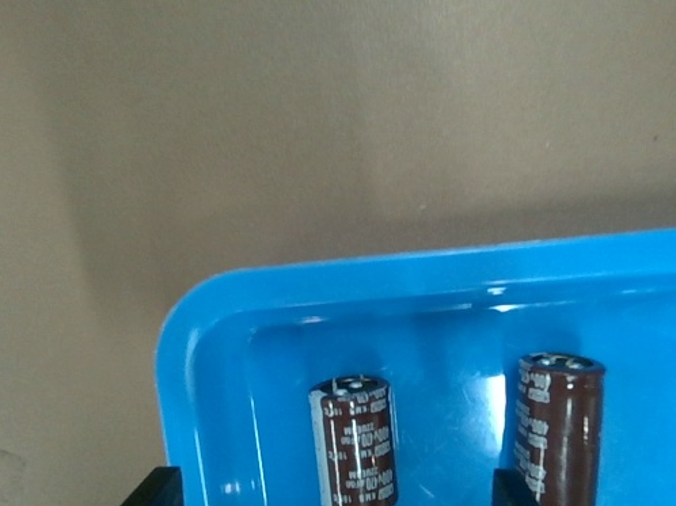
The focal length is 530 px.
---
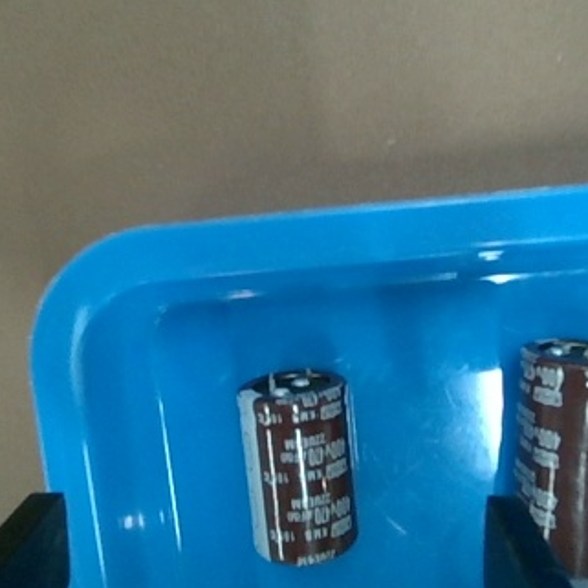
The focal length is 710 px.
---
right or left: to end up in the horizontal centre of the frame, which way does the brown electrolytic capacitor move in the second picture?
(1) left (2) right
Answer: (1) left
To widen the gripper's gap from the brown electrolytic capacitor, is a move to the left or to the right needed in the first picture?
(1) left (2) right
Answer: (1) left
